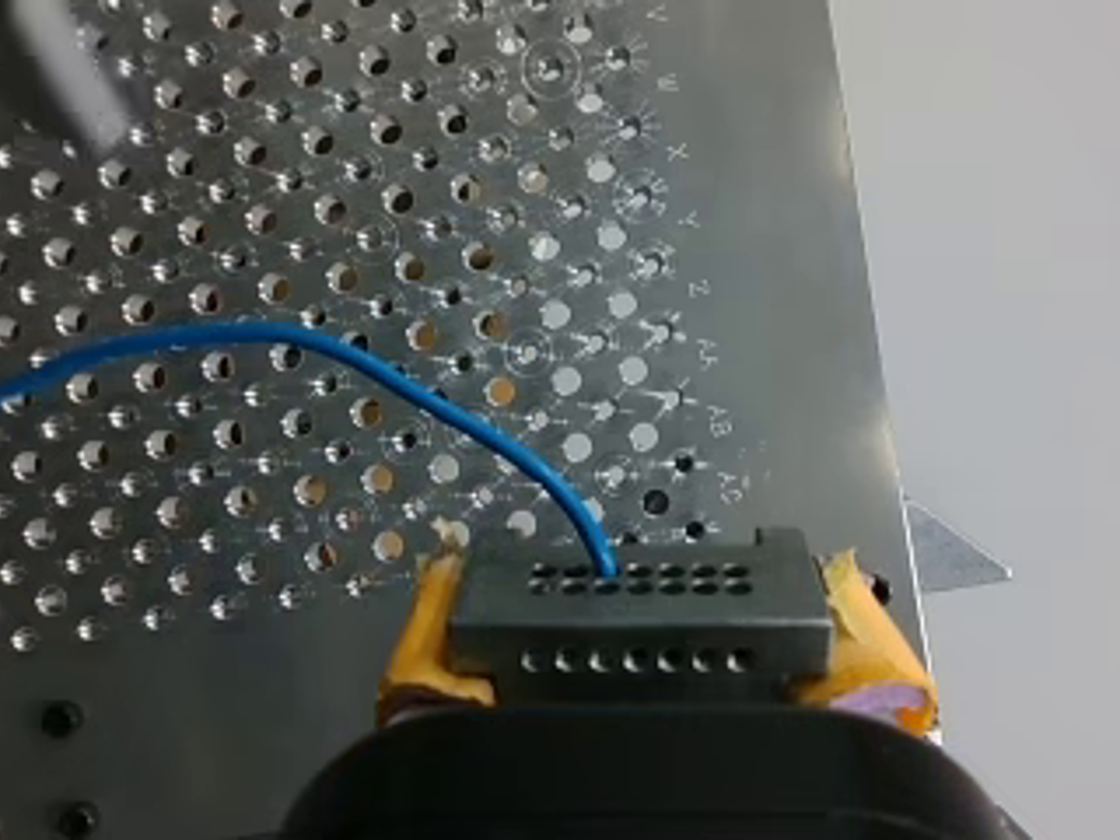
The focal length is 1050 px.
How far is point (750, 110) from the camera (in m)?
0.308
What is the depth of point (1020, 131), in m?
0.315
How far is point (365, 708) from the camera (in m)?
0.311
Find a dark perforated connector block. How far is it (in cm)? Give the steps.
Position in the image: (705, 628)
Endpoints: (452, 631), (826, 612)
Span in the image = √((826 - 452)² + (631 - 612)²) = 374 px
Real span ≈ 3.9 cm
Distance = focal length × real span / span in the image = 1050 × 3.9 / 374 = 10.9 cm
